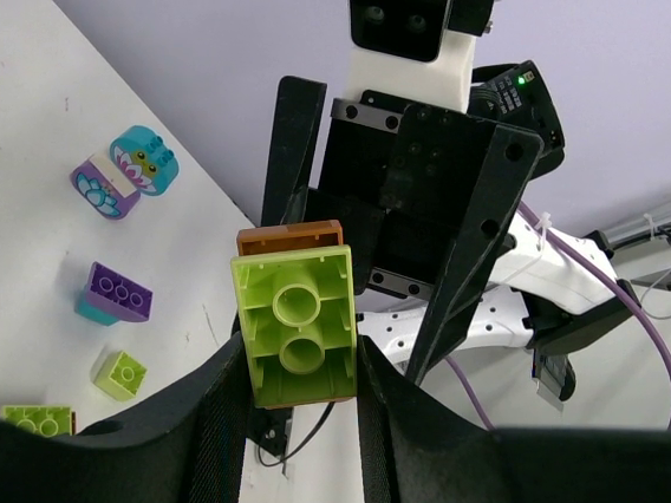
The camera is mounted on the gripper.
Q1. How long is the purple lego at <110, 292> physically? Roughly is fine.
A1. 0.06 m

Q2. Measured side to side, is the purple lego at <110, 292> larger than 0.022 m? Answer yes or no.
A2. yes

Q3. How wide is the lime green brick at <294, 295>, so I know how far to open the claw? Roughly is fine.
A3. 0.03 m

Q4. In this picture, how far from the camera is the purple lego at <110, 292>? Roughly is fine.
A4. 0.40 m

